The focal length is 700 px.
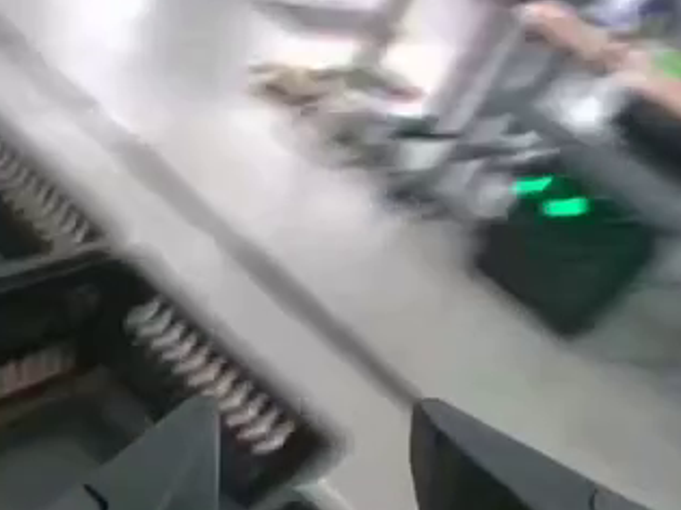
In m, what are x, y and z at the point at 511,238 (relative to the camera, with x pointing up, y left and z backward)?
(0.046, -0.516, -2.256)

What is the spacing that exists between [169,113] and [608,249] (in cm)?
147.6

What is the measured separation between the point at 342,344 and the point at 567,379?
2.412 feet

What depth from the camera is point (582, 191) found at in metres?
2.175

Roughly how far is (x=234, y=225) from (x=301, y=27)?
2.072 meters

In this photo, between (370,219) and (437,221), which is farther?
(437,221)

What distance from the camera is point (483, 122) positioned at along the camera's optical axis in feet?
8.700

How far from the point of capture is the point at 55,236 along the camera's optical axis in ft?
0.876

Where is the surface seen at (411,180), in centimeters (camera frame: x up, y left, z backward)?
(27.7, -25.9, -273.9)

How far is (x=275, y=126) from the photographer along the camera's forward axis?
2753 millimetres

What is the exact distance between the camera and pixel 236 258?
74.53 inches

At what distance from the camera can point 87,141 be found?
2047 mm

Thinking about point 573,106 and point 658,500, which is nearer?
point 658,500

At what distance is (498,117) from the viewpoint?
2630 millimetres

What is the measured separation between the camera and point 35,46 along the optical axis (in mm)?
2406

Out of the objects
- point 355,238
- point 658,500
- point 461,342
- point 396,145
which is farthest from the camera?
point 396,145

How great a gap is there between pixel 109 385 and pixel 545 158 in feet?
7.353

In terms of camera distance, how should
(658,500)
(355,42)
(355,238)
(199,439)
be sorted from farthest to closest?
(355,42)
(355,238)
(658,500)
(199,439)

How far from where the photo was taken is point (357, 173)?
271.2cm

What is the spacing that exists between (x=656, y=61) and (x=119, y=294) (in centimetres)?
230.1

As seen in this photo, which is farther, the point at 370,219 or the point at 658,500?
the point at 370,219

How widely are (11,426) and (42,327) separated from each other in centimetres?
3.6

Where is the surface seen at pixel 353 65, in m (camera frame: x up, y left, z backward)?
(0.902, -0.050, -3.476)
